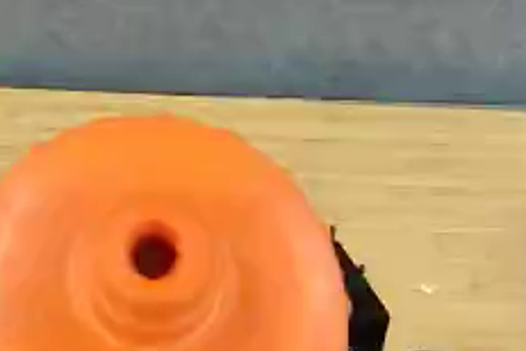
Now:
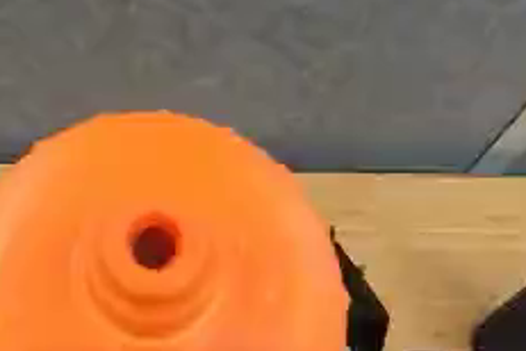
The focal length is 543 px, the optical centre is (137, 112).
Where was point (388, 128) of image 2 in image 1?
[504, 48]
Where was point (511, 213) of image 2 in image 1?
out of view
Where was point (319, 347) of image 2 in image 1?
on the gripper
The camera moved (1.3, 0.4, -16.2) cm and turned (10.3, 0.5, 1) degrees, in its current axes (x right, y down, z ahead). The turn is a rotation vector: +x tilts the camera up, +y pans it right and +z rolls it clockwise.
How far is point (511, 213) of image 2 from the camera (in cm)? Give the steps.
Match in image 1: out of view, so can't triangulate
Depth by eye ≈ 58.9 cm
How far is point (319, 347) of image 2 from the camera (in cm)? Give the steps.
Match in image 1: it moves with the camera, so can't triangulate
Depth by eye ≈ 8.4 cm
